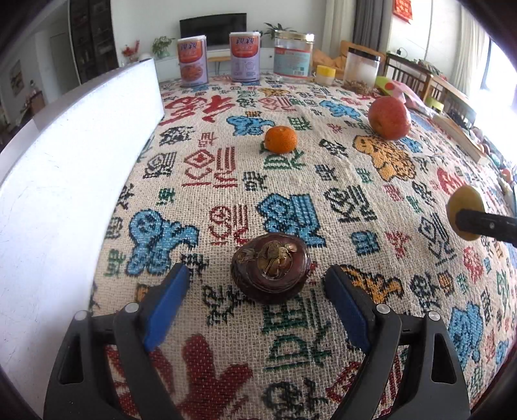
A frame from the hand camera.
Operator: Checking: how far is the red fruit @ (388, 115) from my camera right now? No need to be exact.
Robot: The red fruit @ (388, 115) sits 20 centimeters from the camera.
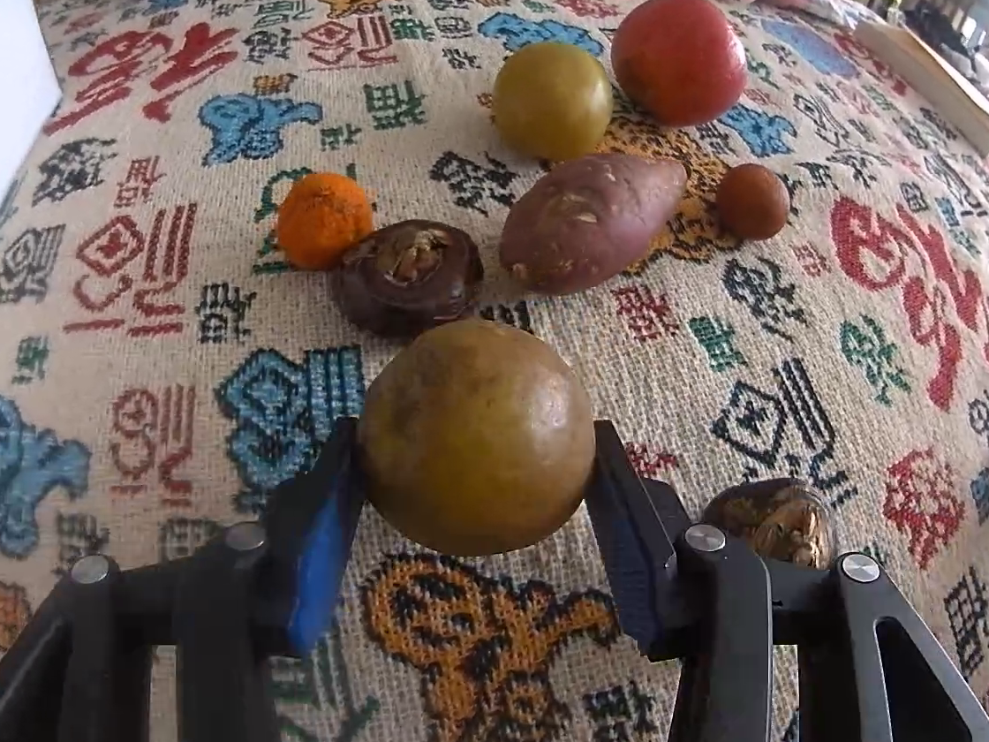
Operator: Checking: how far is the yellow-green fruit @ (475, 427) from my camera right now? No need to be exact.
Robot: The yellow-green fruit @ (475, 427) sits 8 centimeters from the camera.
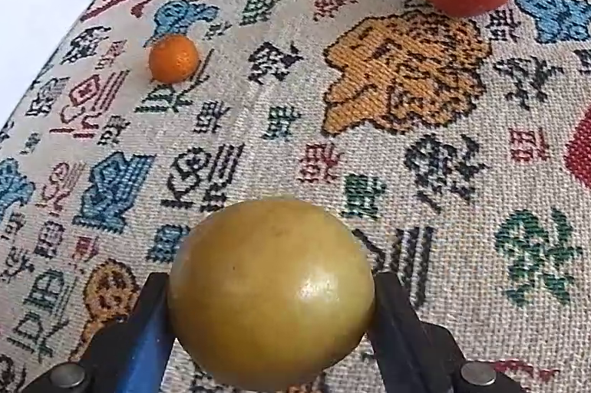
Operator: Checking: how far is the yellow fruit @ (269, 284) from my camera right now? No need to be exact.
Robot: The yellow fruit @ (269, 284) sits 9 centimeters from the camera.
